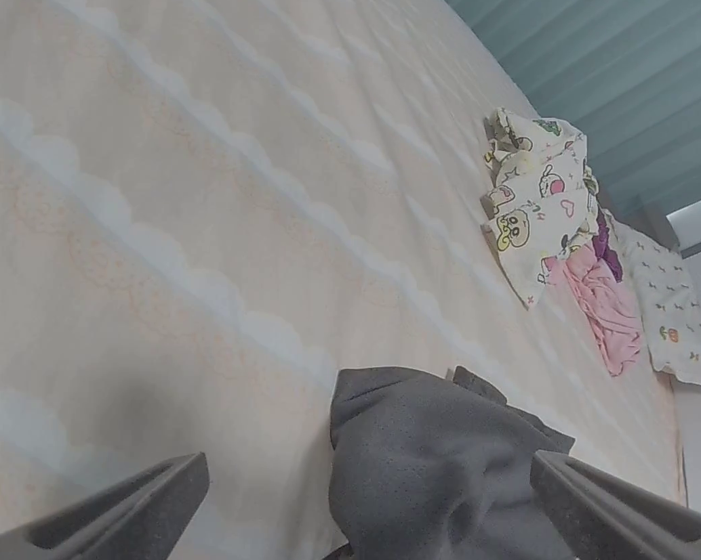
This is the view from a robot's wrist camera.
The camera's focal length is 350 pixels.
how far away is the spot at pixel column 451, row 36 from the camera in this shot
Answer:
642mm
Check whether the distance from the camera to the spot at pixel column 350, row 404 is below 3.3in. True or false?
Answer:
false
